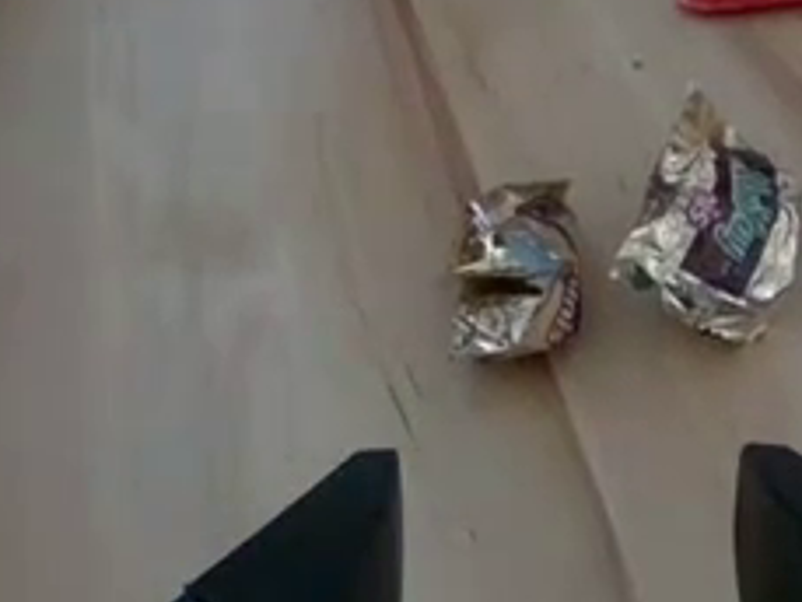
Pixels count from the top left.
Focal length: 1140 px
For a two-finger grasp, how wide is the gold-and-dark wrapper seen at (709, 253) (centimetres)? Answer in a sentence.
A gripper closing on the gold-and-dark wrapper seen at (709, 253) needs an opening of about 3.2 centimeters.
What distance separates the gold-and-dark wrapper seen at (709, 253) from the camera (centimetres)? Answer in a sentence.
The distance from the camera to the gold-and-dark wrapper seen at (709, 253) is 21.6 centimeters.
